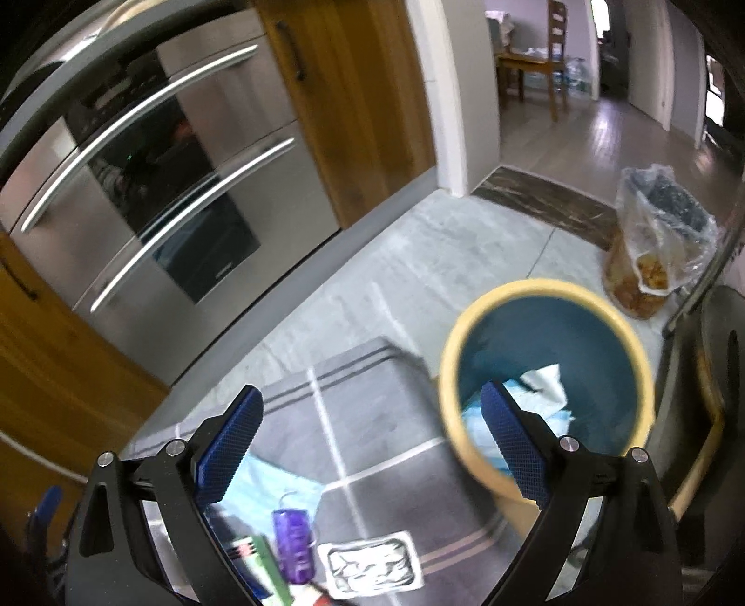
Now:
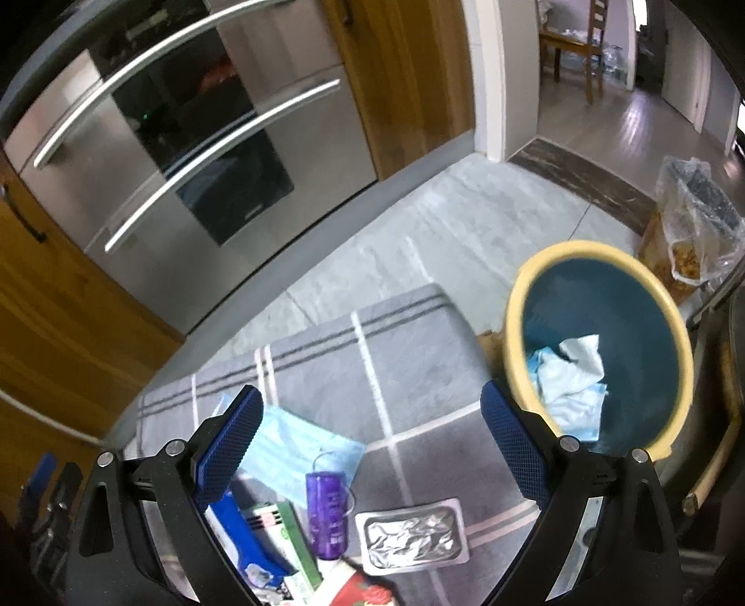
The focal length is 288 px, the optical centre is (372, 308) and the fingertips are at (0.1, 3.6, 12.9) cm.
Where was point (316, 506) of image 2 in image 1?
[283, 537]
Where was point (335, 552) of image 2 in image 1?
[303, 577]
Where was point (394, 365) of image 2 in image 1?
[345, 415]
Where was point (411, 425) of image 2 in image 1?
[362, 467]
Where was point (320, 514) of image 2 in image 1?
[286, 544]
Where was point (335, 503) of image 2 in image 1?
[299, 535]
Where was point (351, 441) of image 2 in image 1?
[311, 482]
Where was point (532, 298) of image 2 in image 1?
[481, 338]
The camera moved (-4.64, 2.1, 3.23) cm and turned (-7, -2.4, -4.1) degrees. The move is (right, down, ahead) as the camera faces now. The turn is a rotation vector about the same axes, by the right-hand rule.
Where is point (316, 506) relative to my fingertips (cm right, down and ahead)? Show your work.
In image 1: (283, 537)
Lens distortion: too large to triangulate
Estimated depth ≈ 20.8 cm
Right of the camera ≈ -5.0 cm
Down from the camera ≈ 17.6 cm
Offset = (right, down, depth) − fingertips = (-5.0, 17.6, 20.8) − (0.1, 3.6, 12.9) = (-5.1, 14.0, 7.9) cm
Between the fingers? no
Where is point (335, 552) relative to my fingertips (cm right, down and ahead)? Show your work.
In image 1: (303, 577)
Lens distortion: too large to triangulate
Estimated depth ≈ 19.1 cm
Right of the camera ≈ -3.4 cm
Down from the camera ≈ 22.4 cm
Offset = (right, down, depth) − fingertips = (-3.4, 22.4, 19.1) − (0.1, 3.6, 12.9) = (-3.5, 18.8, 6.2) cm
Between the fingers? no
